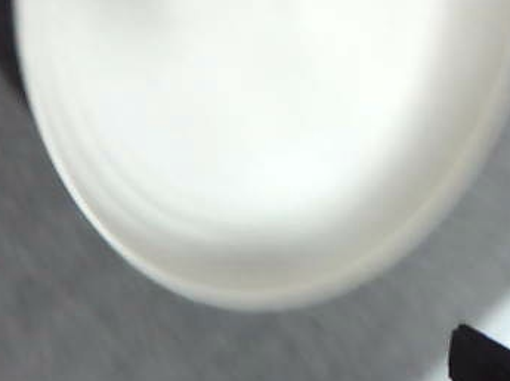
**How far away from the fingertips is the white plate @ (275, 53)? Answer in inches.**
5.4 in

